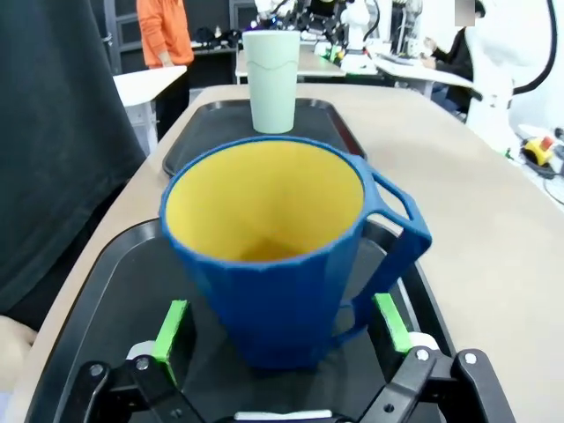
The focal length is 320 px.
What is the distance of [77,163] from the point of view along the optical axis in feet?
1.049

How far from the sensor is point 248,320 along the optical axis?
0.398ft

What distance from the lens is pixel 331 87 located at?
79.3cm

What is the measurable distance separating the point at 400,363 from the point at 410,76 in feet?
6.291

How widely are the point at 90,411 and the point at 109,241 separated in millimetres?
220

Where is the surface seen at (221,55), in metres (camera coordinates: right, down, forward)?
(-0.810, -2.172, 3.896)

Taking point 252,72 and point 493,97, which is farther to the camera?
point 493,97

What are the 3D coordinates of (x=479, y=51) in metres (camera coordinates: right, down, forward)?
(0.522, -0.434, 0.644)

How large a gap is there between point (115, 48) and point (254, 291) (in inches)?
207.70

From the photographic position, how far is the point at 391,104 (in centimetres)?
67.2

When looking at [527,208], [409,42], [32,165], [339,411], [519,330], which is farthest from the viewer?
[409,42]

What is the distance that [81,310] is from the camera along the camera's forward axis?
0.656 ft

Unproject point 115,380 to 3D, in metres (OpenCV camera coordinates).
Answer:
(-0.054, 0.054, 0.085)

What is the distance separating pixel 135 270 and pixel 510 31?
863 mm

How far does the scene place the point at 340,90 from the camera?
0.770 meters

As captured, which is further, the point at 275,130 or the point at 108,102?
the point at 275,130

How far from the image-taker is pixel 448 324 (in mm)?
204

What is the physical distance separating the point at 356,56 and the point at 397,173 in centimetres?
154.3

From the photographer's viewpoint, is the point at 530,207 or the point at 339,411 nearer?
the point at 339,411

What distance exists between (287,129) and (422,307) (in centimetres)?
37.5

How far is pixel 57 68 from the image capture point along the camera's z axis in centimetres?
26.1

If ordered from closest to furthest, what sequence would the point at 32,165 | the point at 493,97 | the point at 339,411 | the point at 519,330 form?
the point at 339,411
the point at 519,330
the point at 32,165
the point at 493,97

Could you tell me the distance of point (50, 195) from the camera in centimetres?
28.1
